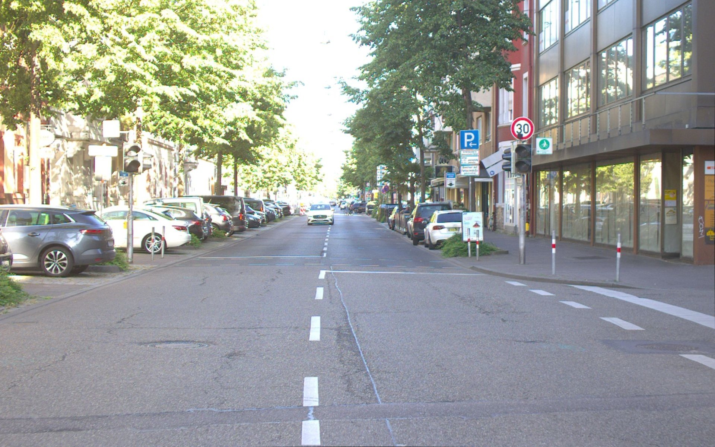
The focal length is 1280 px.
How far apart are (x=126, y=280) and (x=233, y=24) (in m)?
21.8

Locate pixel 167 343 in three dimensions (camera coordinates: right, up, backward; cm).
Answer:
(-202, -133, -1374)

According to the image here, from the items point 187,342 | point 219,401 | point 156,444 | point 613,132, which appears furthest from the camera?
point 613,132

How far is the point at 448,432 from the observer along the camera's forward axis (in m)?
8.46

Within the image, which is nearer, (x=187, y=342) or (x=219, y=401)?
(x=219, y=401)

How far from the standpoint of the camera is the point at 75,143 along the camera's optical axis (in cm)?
5211

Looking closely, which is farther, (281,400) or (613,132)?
(613,132)

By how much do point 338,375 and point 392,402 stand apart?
4.94 feet

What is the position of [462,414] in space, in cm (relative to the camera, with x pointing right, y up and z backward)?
(78, -140, -921)

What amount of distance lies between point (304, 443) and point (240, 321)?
313 inches

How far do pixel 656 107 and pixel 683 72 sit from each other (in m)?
2.53

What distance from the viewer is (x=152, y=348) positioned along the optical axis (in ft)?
42.5

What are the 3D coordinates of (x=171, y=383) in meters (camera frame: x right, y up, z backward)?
(-1.52, -1.35, -10.54)

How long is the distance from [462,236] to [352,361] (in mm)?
29011

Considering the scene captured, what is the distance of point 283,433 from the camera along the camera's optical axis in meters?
8.36

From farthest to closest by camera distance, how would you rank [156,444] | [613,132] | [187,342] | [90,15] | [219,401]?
1. [613,132]
2. [90,15]
3. [187,342]
4. [219,401]
5. [156,444]

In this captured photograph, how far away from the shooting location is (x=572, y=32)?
47260mm

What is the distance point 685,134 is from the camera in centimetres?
2854

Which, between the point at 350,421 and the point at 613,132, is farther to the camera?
the point at 613,132

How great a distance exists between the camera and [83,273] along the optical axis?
85.0ft

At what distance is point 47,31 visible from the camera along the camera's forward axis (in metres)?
26.9

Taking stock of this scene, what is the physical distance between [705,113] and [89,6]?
46.1ft

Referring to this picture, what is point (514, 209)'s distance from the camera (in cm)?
6262
